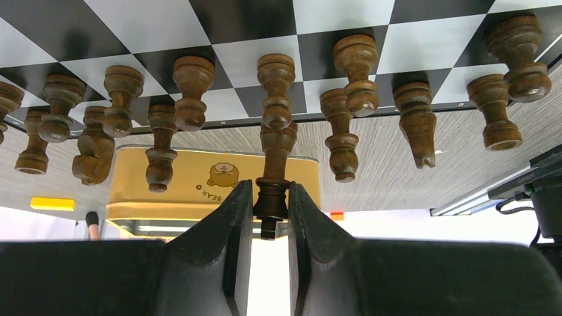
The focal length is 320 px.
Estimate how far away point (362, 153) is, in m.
0.29
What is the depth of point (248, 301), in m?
0.63
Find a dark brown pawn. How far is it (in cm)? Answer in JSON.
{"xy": [512, 40], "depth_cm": 10.8}
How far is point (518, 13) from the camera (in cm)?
10.7
